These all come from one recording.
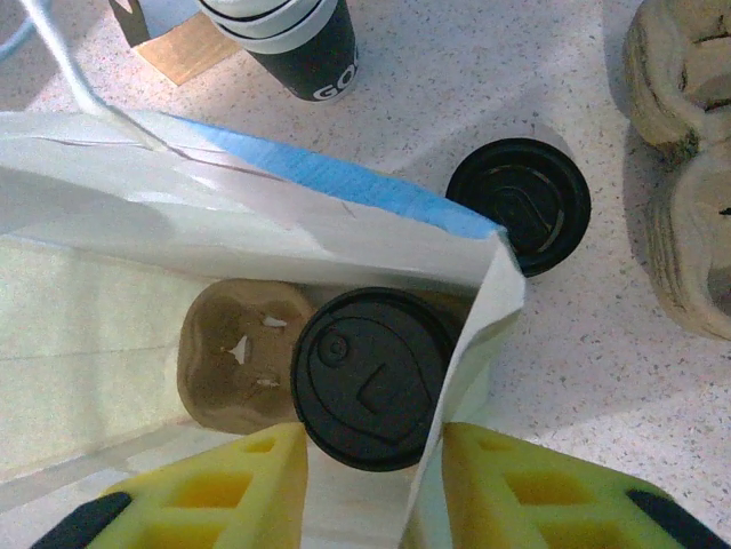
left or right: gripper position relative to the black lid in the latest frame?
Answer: left
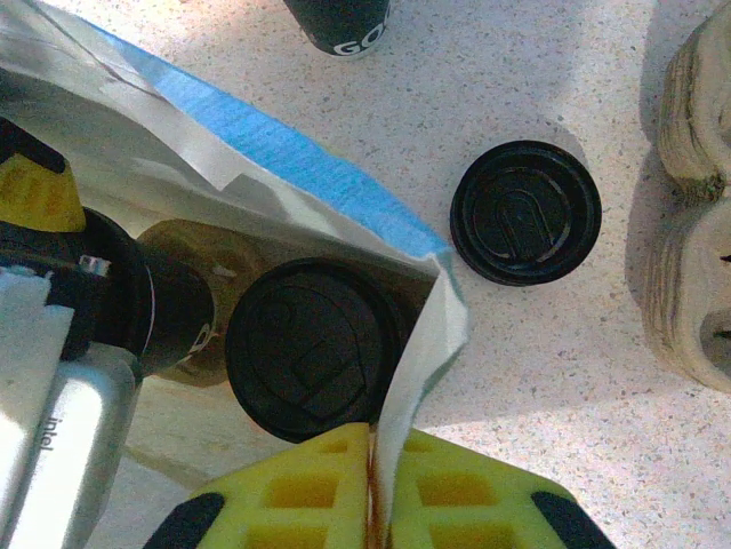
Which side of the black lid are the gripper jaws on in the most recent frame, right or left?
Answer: left
